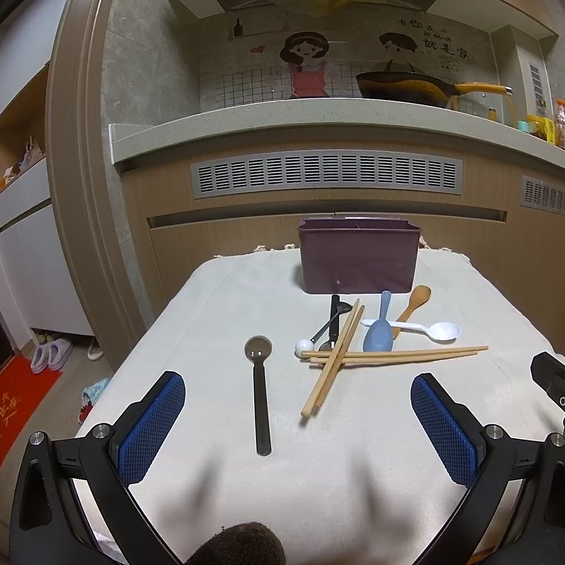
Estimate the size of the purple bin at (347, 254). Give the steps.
Real size ≈ 17.9 cm
Opposite edges: (300, 255), (417, 255)
Size in the image = 417 - 300 = 117 px
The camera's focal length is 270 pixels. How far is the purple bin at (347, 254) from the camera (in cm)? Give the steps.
Depth = focal length × real size / size in the image = 270 × 17.9 / 117 = 41.3 cm
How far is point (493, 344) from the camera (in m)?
0.276
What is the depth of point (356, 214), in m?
0.540
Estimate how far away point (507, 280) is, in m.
0.566
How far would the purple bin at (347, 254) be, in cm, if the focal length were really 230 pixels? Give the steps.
Depth = focal length × real size / size in the image = 230 × 17.9 / 117 = 35.2 cm
